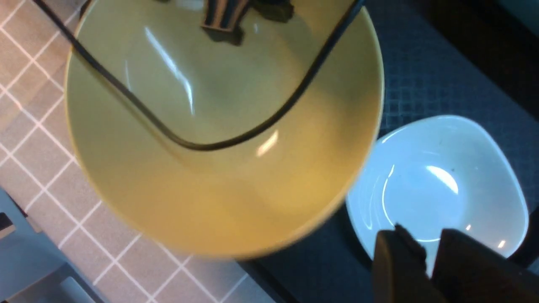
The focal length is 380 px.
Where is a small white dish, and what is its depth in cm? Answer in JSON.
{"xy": [437, 180], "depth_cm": 31.5}
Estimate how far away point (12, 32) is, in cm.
37.0
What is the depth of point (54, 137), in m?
0.363
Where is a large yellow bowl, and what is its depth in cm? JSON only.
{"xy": [222, 168], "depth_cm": 32.9}
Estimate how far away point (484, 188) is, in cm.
30.0
